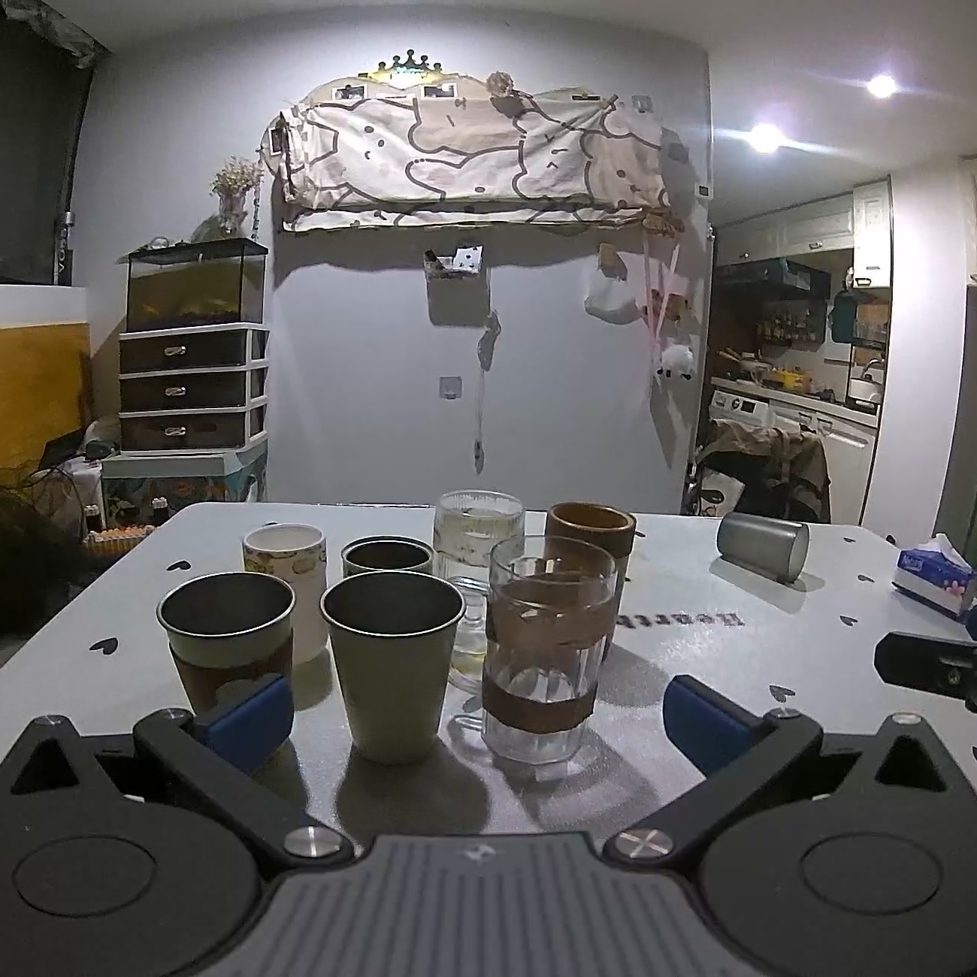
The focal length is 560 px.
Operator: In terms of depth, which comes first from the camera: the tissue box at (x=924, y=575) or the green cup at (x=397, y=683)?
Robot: green cup
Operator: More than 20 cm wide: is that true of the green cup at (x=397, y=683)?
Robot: No
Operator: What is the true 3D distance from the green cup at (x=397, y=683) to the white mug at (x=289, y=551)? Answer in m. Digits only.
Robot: 0.142
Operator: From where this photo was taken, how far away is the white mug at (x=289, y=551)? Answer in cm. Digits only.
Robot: 38.3
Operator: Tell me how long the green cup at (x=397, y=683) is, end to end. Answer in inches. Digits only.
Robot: 4.7
